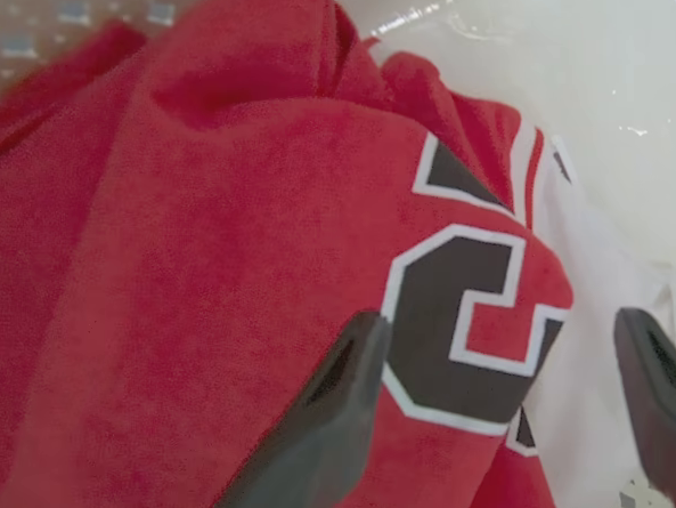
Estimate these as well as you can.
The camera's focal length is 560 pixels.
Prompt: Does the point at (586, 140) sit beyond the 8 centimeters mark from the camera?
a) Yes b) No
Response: a

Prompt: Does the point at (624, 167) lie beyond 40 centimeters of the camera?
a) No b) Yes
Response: a

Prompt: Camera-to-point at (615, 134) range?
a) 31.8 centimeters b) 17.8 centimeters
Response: b

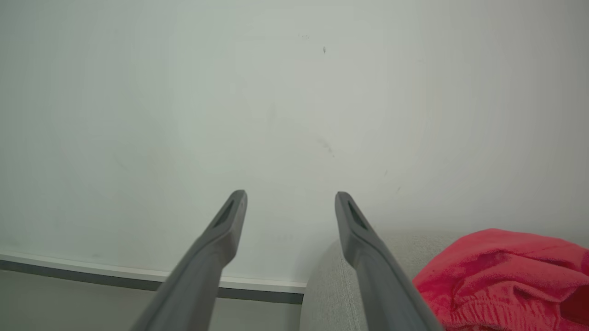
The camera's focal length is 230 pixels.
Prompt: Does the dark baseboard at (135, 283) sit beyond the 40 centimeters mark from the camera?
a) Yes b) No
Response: a

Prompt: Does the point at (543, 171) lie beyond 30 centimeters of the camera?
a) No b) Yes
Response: b

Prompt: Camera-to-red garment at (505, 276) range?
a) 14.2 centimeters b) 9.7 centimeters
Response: a

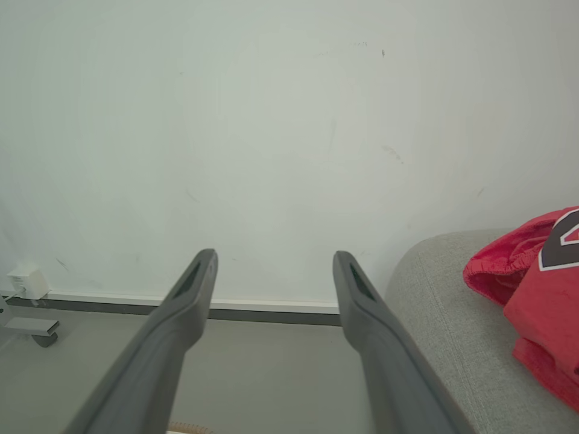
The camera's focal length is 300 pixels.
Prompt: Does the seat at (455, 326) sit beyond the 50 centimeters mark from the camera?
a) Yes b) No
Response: b

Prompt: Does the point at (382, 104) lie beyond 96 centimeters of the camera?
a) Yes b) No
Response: b

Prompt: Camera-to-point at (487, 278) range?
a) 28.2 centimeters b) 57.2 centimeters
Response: a

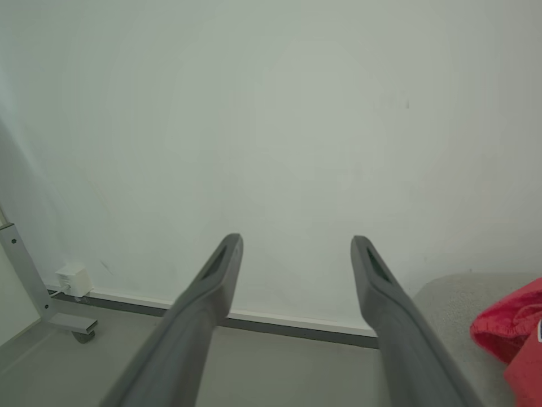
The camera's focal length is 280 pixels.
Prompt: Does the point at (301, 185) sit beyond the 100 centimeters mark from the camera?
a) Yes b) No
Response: b

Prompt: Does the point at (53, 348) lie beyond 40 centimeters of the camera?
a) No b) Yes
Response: b

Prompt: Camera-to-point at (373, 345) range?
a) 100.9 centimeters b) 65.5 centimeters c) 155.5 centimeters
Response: b

